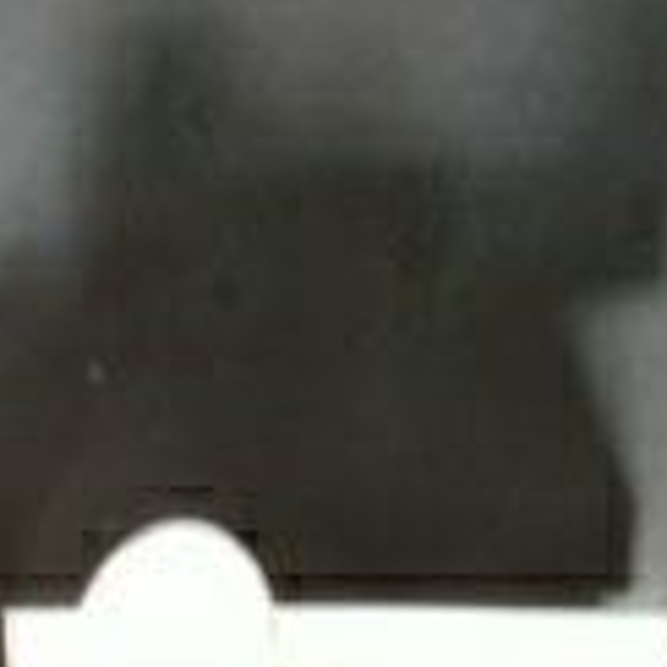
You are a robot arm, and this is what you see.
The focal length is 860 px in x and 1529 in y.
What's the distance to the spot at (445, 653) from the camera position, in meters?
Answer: 0.104 m
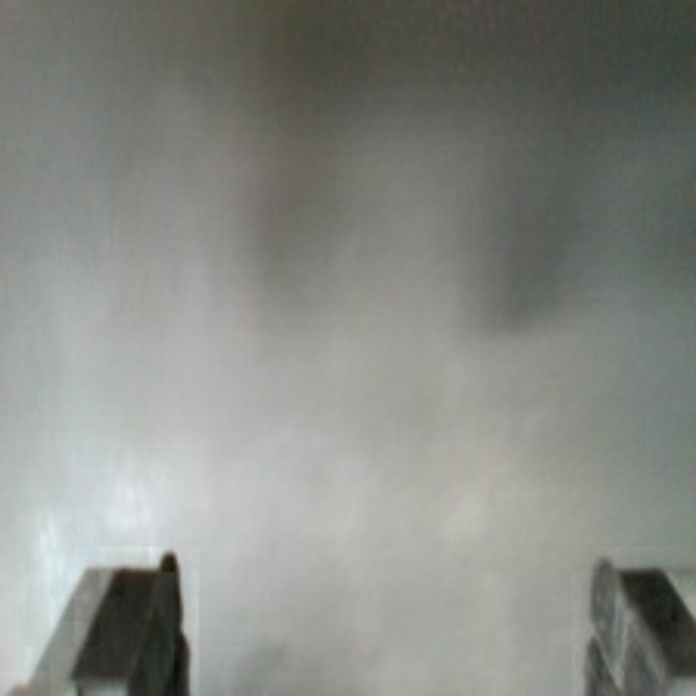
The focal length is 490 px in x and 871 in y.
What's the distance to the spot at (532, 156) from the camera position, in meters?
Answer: 0.099 m
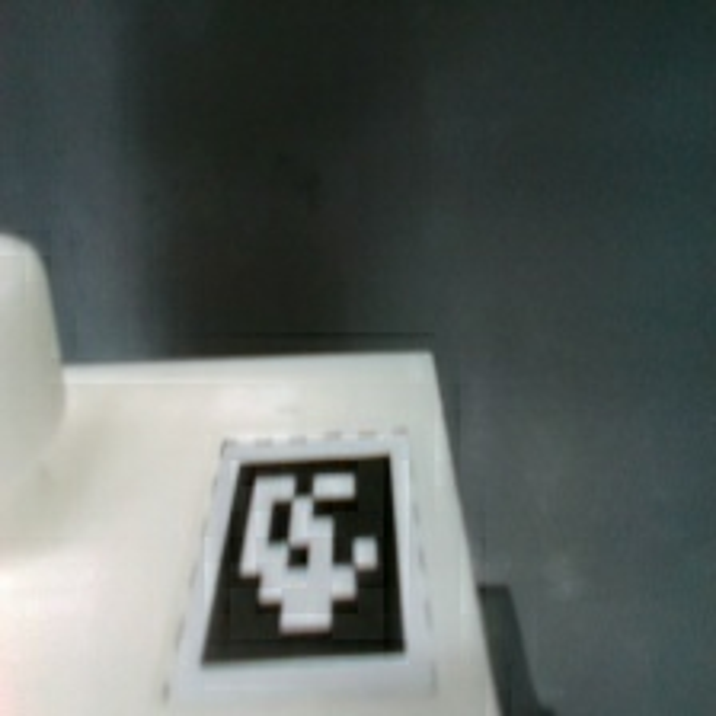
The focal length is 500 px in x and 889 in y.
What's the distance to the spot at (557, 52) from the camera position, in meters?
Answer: 0.128 m
